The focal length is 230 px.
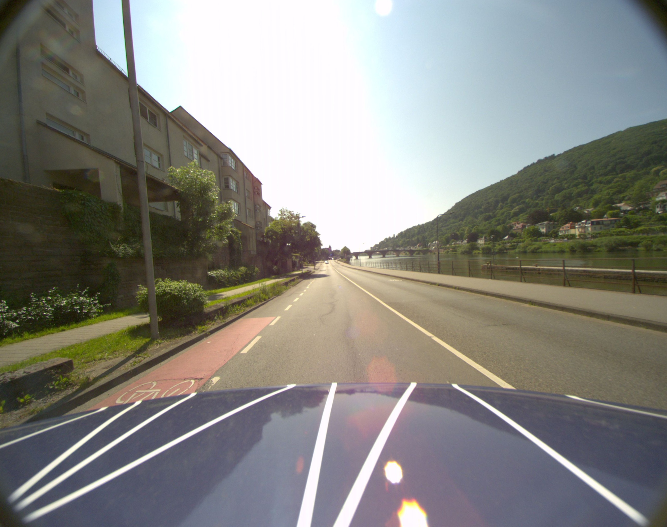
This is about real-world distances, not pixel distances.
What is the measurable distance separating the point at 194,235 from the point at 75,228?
15.4 ft

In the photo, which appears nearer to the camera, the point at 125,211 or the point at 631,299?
the point at 631,299

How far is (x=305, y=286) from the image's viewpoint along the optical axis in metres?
19.1

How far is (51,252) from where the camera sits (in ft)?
22.9

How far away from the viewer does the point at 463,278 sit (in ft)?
51.2

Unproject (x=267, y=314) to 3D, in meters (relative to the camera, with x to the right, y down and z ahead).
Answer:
(-2.43, 1.73, 8.41)

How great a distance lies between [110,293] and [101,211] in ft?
9.81

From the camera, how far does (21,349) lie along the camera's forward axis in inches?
186

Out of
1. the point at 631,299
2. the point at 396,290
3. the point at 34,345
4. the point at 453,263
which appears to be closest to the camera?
the point at 34,345

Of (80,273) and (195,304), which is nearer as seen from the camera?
(195,304)

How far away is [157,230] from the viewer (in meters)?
10.9

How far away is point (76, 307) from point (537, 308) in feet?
42.6

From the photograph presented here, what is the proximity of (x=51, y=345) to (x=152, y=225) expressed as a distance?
7.18 metres

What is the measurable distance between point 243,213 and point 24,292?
25.9m

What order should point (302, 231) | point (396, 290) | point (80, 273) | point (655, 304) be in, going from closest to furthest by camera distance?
point (655, 304)
point (80, 273)
point (396, 290)
point (302, 231)

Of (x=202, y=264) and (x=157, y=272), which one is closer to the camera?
(x=157, y=272)

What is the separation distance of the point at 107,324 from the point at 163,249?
17.3 feet

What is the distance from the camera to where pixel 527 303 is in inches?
303

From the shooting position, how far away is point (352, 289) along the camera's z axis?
48.4ft

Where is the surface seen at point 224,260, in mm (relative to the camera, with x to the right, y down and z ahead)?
(-8787, -483, 18550)

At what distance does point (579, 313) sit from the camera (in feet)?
20.2

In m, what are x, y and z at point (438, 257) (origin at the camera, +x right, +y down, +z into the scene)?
(9.13, -0.77, 20.64)

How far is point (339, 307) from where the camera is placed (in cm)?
921
